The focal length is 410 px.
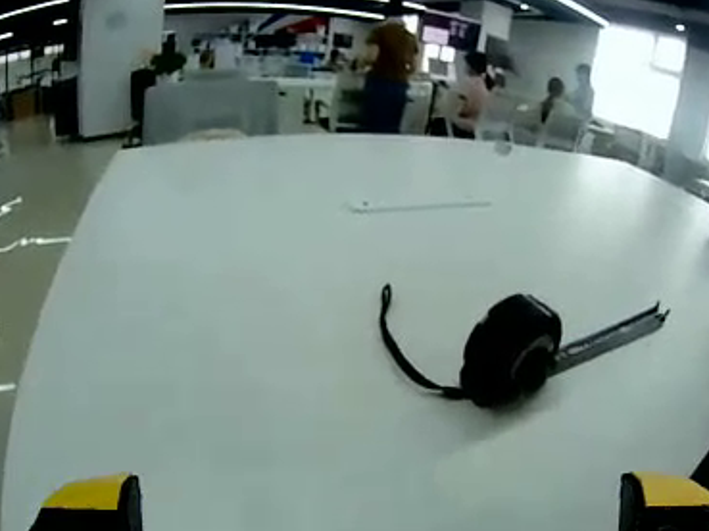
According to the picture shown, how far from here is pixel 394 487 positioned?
24.5cm

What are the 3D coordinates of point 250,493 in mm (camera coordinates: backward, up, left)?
(-232, -147, 72)

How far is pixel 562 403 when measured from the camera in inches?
12.51

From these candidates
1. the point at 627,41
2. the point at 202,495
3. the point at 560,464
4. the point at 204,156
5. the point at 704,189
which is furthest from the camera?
the point at 627,41

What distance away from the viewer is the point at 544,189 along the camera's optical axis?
968 millimetres

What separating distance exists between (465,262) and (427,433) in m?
0.304

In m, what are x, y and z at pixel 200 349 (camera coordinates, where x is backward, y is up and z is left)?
(-0.351, -0.075, 0.142)

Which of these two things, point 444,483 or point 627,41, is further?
point 627,41

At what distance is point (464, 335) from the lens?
0.400 metres

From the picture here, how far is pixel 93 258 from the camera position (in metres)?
0.471

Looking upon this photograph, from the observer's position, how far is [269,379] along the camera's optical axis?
326mm

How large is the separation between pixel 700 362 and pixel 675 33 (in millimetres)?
5901

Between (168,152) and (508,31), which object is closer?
(168,152)

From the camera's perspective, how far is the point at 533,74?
592.7 centimetres

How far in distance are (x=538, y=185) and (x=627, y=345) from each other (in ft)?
2.259

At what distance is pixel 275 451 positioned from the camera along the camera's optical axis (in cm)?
26.5

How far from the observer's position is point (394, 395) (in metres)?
0.322

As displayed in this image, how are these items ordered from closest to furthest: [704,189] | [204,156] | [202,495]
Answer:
[202,495] < [204,156] < [704,189]

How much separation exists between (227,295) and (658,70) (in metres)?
6.119

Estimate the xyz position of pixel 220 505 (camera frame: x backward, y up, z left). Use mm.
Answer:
(-222, -152, 92)

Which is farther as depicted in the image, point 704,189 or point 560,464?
point 704,189

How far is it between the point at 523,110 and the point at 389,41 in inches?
58.31

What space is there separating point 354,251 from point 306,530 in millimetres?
380
